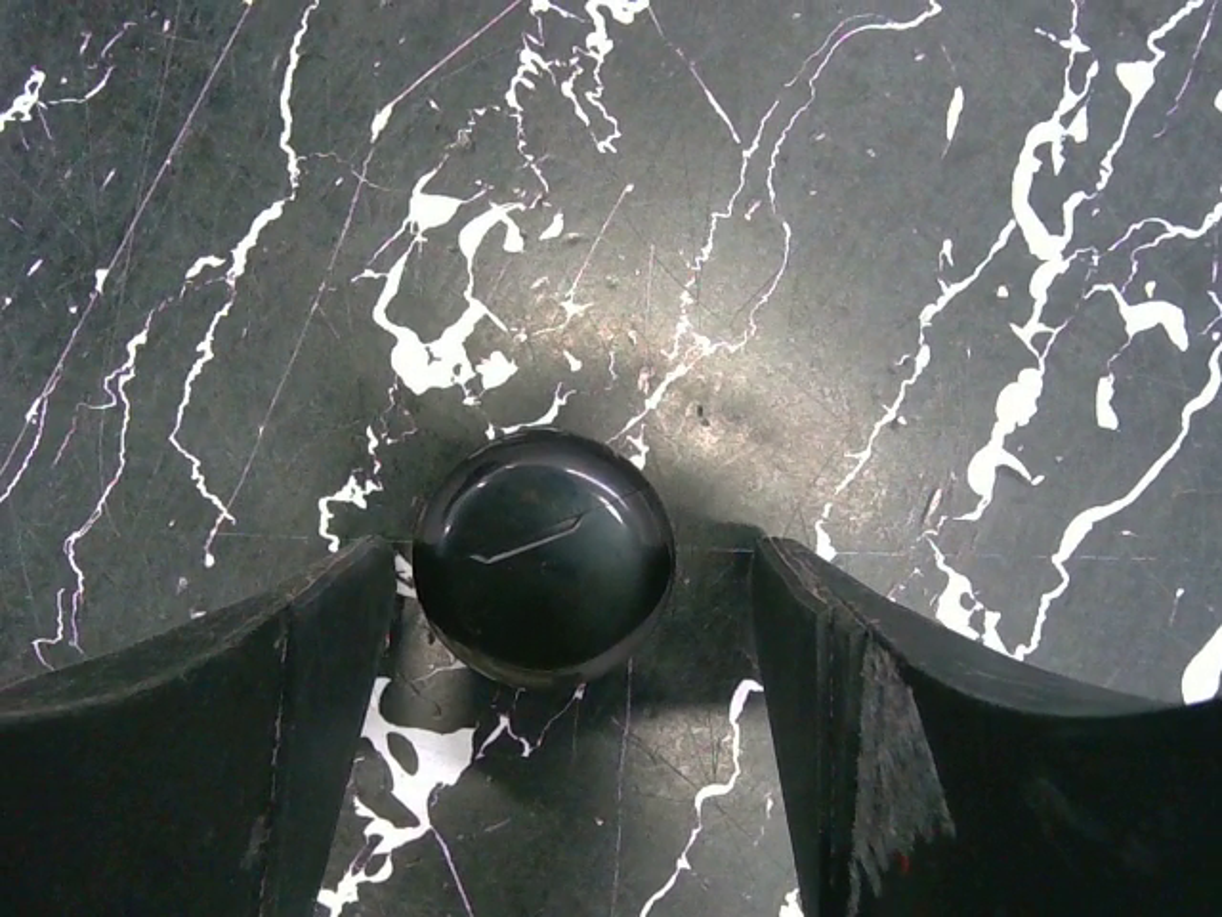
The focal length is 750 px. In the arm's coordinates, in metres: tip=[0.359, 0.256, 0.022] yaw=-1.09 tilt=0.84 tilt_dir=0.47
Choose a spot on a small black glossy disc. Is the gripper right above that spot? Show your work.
Small black glossy disc: pixel (545, 539)
Going straight down, the gripper lands at: (571, 550)
Gap right in the picture ≈ -0.005 m
Gap up in the picture ≈ 0.004 m
Picture right, in the arm's axes = (cos(yaw), sin(yaw)) = (cos(-1.09), sin(-1.09)) = (0.462, -0.887)
Picture up, in the arm's axes = (-sin(yaw), cos(yaw)) = (0.887, 0.462)
Move = gap right * picture right + gap up * picture up = -0.005 * (0.462, -0.887) + 0.004 * (0.887, 0.462) = (0.001, 0.006) m
Target = tip + move = (0.359, 0.256) + (0.001, 0.006) = (0.360, 0.262) m
Length of the move = sqrt(0.001^2 + 0.006^2) = 0.006 m
Lined up (within 0.02 m)? 0.006 < 0.02, so yes
